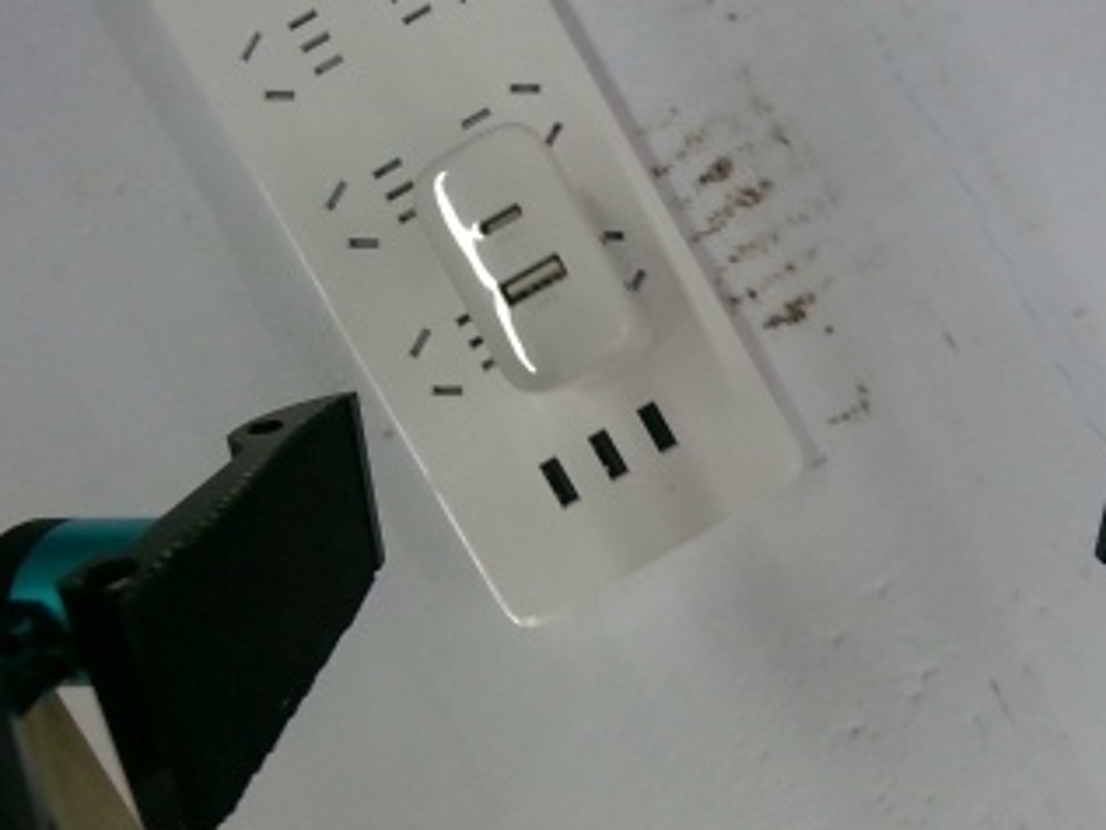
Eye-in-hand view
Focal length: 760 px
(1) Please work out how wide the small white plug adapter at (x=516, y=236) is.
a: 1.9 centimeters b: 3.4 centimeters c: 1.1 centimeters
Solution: b
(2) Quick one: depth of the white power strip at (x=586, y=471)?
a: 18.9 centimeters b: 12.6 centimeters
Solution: a
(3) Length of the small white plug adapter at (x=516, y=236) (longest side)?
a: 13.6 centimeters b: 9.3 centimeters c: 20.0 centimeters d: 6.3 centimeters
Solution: d
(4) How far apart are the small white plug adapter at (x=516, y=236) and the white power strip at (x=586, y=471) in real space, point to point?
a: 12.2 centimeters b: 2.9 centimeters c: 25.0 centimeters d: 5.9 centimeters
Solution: d
